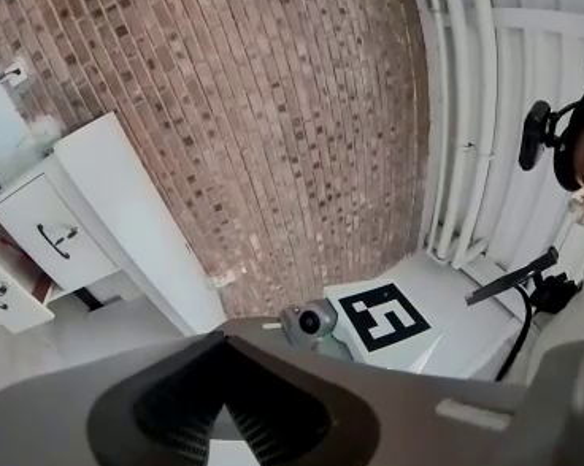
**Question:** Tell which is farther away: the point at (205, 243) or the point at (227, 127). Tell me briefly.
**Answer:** That's the point at (205, 243).

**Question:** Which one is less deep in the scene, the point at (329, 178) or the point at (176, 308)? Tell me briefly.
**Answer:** The point at (176, 308).

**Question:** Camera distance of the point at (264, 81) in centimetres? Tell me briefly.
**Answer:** 99.3 centimeters.

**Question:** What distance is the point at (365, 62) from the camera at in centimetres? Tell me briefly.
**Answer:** It's roughly 118.9 centimeters from the lens.

